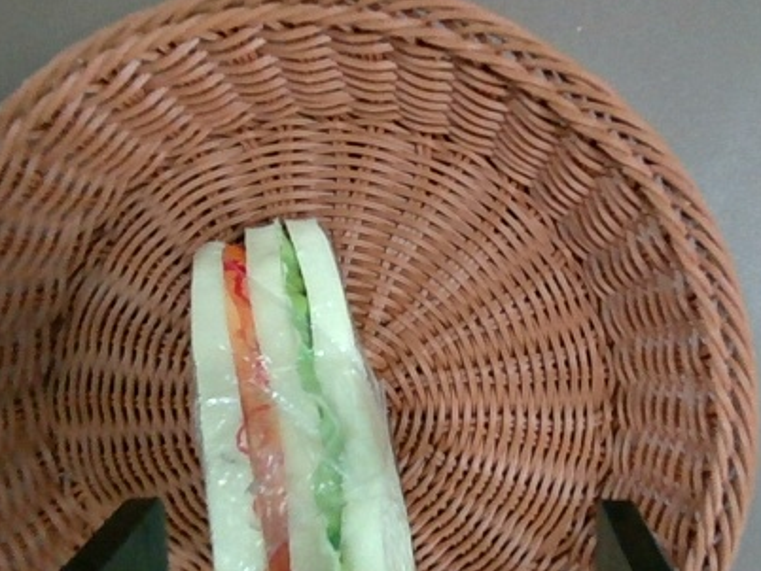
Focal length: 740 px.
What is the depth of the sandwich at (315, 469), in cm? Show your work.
True size ~ 5.2 cm
Edge pixels: (205, 482), (395, 461)
Size in the image = sqrt((395 - 205)**2 + (482 - 461)**2) = 191 px
Depth = focal length * true size / size in the image = 740 * 5.2 / 191 = 20.1 cm
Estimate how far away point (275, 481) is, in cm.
19.4
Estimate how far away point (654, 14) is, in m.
0.29
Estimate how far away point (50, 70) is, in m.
0.23
